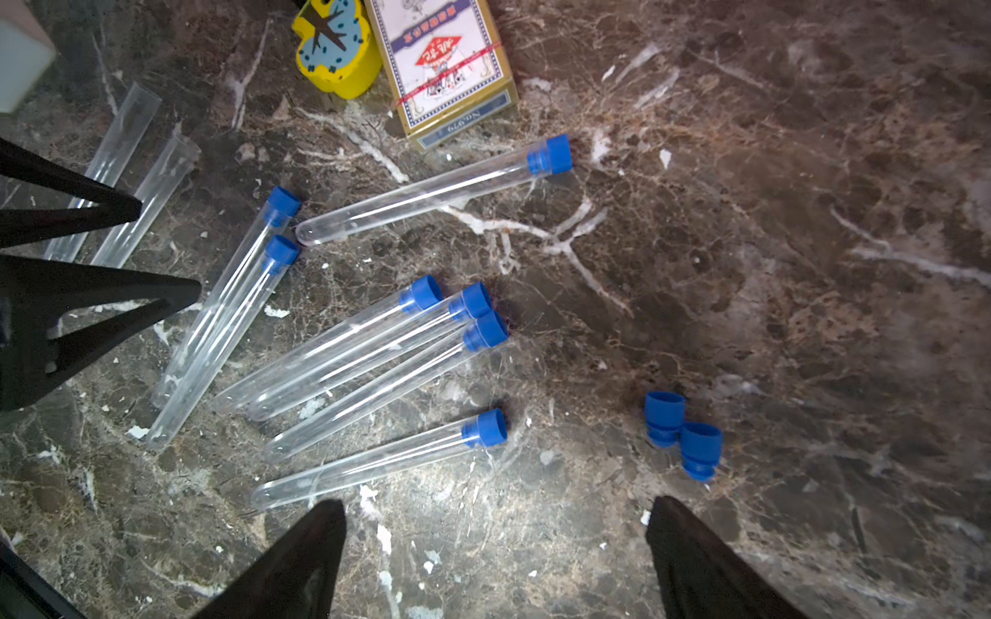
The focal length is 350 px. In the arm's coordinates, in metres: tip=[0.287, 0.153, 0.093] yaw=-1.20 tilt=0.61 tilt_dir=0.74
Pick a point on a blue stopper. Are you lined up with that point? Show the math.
Blue stopper: at (662, 405)
Going straight down, the gripper lands at: (533, 443)
Error right in the picture ≈ 0.057 m
Error up in the picture ≈ 0.022 m
Picture right, in the arm's axes = (cos(yaw), sin(yaw)) = (cos(-1.20), sin(-1.20)) = (0.362, -0.932)
Picture up, in the arm's axes = (-sin(yaw), cos(yaw)) = (0.932, 0.362)
Move = error right × picture right + error up × picture up = 0.057 × (0.362, -0.932) + 0.022 × (0.932, 0.362) = (0.041, -0.045) m
Target = tip + move = (0.287, 0.153) + (0.041, -0.045) = (0.328, 0.108) m
Length of the move = √(0.041² + (-0.045)²) = 0.061 m
Lined up (within 0.02 m)? 0.061 ≥ 0.02, so no
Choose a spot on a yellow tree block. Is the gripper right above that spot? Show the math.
Yellow tree block: at (338, 59)
Going straight down, the gripper lands at: (533, 443)
Error right in the picture ≈ -0.106 m
Error up in the picture ≈ 0.197 m
Picture right, in the arm's axes = (cos(yaw), sin(yaw)) = (cos(-1.20), sin(-1.20)) = (0.362, -0.932)
Picture up, in the arm's axes = (-sin(yaw), cos(yaw)) = (0.932, 0.362)
Move = error right × picture right + error up × picture up = -0.106 × (0.362, -0.932) + 0.197 × (0.932, 0.362) = (0.145, 0.170) m
Target = tip + move = (0.287, 0.153) + (0.145, 0.170) = (0.432, 0.323) m
Length of the move = √(0.145² + 0.170²) = 0.223 m
Lined up (within 0.02 m)? 0.223 ≥ 0.02, so no
